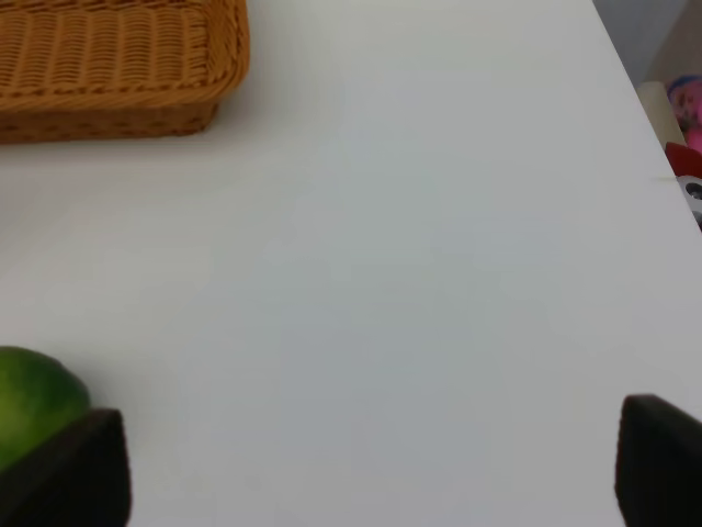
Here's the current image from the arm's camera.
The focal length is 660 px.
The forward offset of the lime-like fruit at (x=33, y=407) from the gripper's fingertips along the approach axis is 167 mm.
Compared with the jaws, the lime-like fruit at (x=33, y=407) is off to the left.
